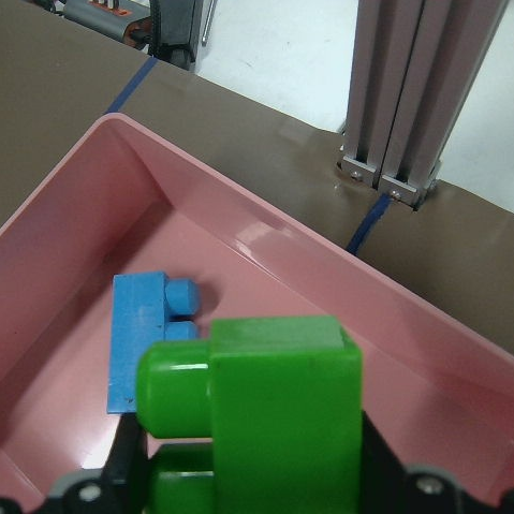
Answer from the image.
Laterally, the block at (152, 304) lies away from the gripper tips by 49 millimeters left.
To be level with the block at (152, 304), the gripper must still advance 183 millimeters.
